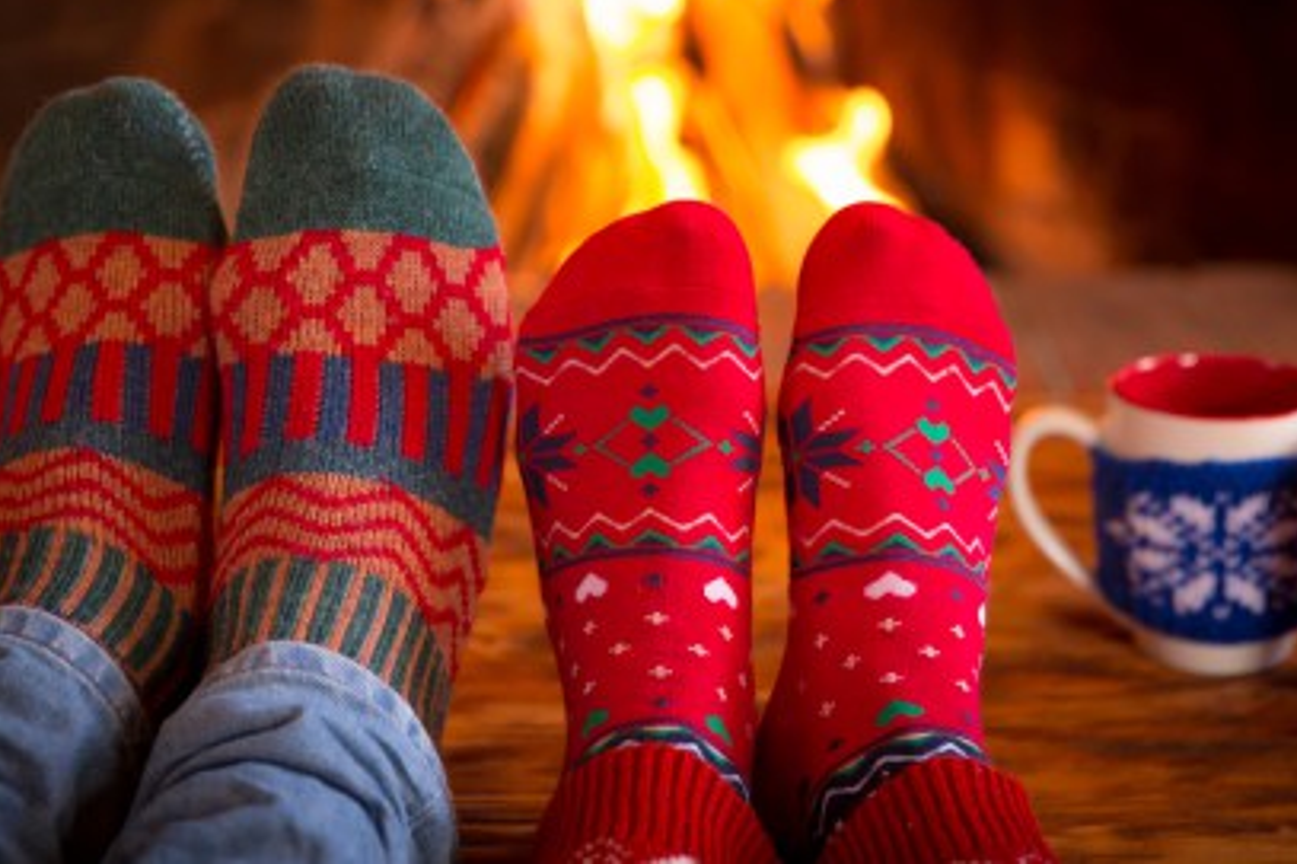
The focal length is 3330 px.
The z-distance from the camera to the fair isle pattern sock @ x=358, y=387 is 123.0 cm.
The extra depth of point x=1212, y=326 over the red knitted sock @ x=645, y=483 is 48.0 cm.
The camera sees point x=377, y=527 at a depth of 118.3 cm.
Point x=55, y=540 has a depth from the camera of 117.5 cm.
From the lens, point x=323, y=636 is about 110.4 cm away.
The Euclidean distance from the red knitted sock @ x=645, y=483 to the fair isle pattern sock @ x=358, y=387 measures 11.8 cm.
